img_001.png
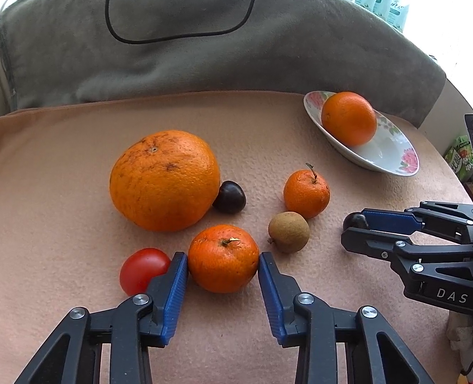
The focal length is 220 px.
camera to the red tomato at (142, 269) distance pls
I'd estimate 4.0 inches.
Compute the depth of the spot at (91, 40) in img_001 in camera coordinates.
Estimated at 6.5 inches.
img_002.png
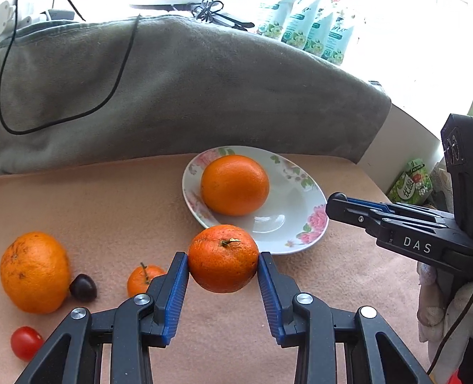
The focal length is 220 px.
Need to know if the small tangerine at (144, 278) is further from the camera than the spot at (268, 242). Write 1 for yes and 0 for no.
0
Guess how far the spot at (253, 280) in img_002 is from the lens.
7.7 inches, roughly.
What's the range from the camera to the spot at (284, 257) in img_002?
8.9 inches or so.
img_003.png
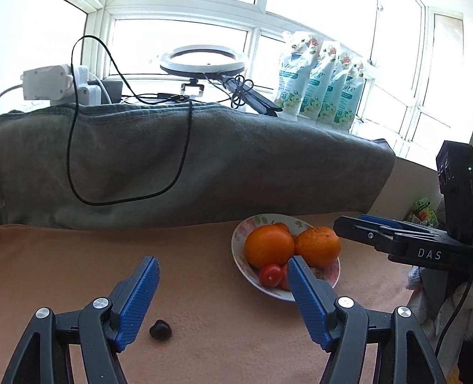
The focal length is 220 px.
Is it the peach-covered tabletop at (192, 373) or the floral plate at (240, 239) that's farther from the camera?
It's the floral plate.
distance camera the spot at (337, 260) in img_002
Estimated at 9.3 inches.
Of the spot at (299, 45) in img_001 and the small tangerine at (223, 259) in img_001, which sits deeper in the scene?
The more distant is the spot at (299, 45) in img_001.
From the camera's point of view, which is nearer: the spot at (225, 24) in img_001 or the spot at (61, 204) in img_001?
The spot at (61, 204) in img_001 is in front.
